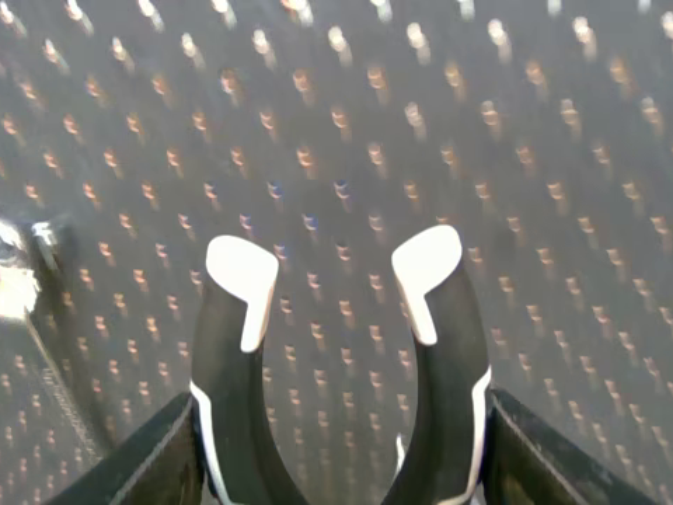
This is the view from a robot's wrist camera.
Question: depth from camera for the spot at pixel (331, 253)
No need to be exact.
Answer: 18cm

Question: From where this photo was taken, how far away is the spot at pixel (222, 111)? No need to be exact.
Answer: 16cm

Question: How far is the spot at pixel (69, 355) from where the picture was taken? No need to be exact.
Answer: 22cm

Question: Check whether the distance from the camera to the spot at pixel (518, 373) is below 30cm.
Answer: yep

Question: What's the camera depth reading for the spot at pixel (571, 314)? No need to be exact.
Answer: 18cm

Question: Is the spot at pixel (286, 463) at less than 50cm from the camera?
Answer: yep

